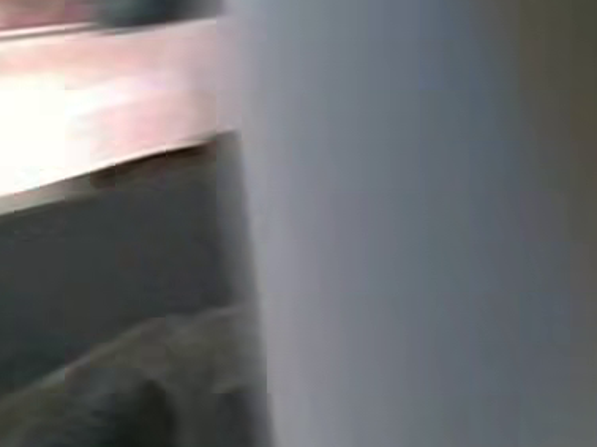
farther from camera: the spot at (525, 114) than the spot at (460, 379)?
Yep
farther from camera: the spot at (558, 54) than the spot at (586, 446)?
Yep
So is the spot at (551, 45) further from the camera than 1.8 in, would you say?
Yep
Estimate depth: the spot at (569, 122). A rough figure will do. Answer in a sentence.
It's 4 in away.
